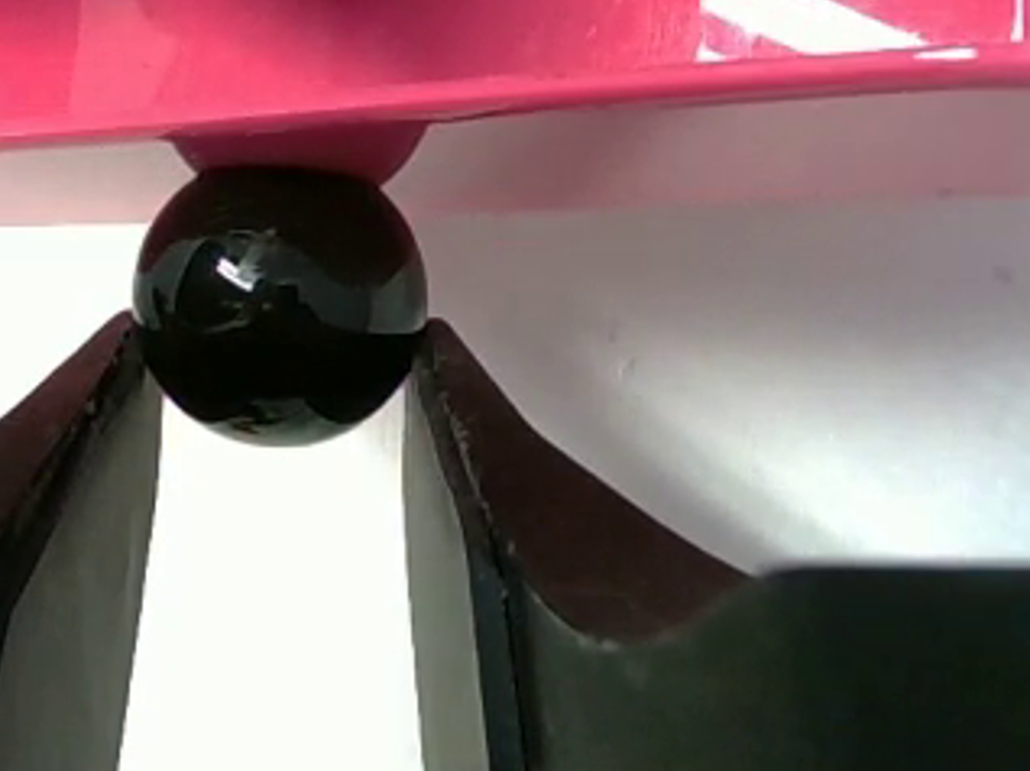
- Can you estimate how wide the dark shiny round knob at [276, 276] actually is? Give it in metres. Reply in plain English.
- The dark shiny round knob at [276, 276] is approximately 0.030m in width.
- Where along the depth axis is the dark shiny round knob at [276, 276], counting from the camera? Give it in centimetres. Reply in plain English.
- The depth of the dark shiny round knob at [276, 276] is 12.2cm.
